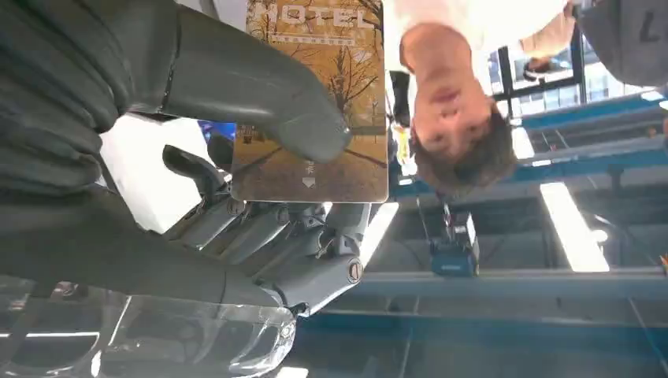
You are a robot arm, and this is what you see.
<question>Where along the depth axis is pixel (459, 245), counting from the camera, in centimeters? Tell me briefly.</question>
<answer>In this image, the depth of pixel (459, 245) is roughly 201.4 cm.</answer>
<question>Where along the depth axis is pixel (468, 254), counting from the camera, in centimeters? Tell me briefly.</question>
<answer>In this image, the depth of pixel (468, 254) is roughly 199.7 cm.</answer>
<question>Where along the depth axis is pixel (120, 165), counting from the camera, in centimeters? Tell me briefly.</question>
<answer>In this image, the depth of pixel (120, 165) is roughly 297.0 cm.</answer>
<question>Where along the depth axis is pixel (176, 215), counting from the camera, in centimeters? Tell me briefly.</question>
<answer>In this image, the depth of pixel (176, 215) is roughly 320.1 cm.</answer>
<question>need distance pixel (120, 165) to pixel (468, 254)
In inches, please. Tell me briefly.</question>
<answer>The segment joining pixel (120, 165) and pixel (468, 254) has a length of 114.1 in.</answer>
